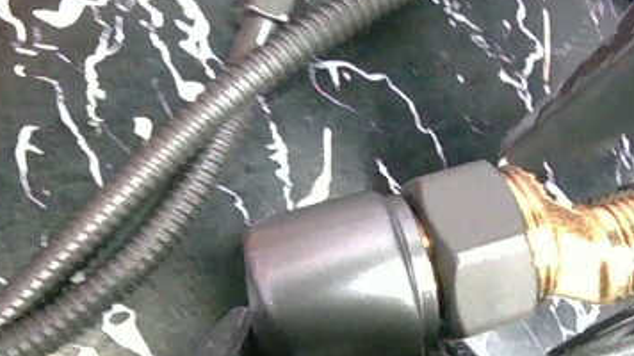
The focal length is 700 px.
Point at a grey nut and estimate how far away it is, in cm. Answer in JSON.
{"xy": [463, 205], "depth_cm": 11.2}
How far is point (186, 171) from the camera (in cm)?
22.8
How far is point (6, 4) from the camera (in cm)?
23.4
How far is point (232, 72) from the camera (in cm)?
22.7
